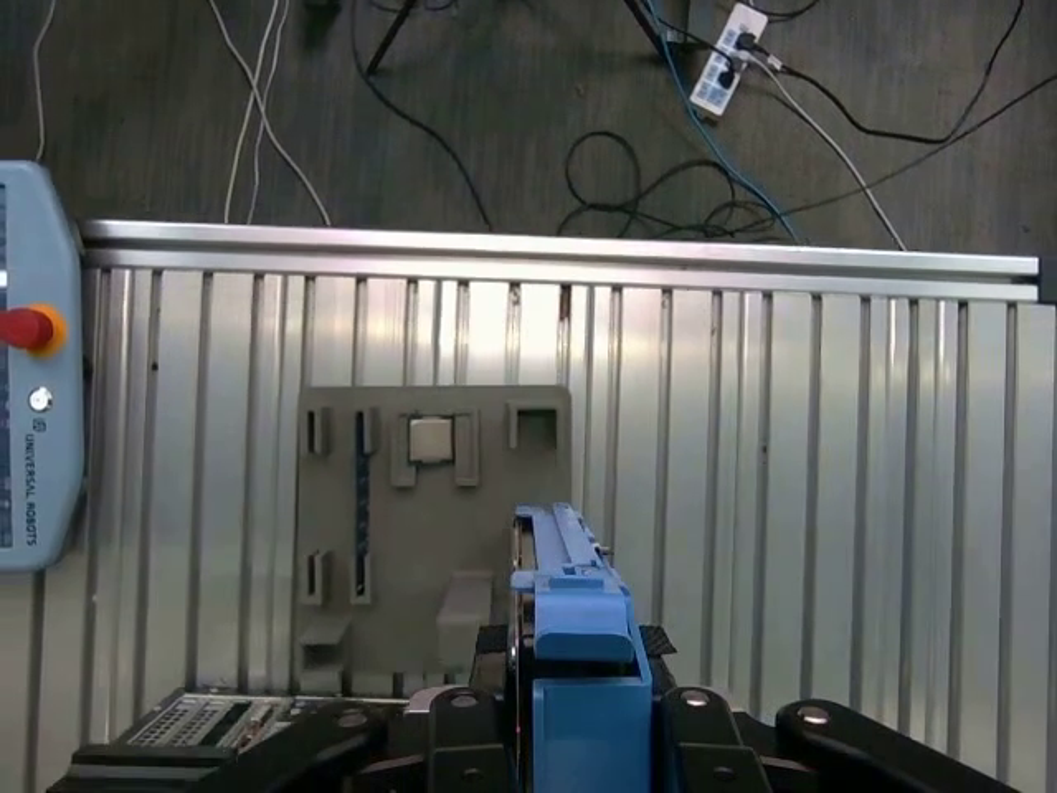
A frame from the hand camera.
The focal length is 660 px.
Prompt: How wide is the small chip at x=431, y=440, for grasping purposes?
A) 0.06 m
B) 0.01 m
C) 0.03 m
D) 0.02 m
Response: C

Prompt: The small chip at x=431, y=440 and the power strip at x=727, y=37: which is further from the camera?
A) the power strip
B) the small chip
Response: A

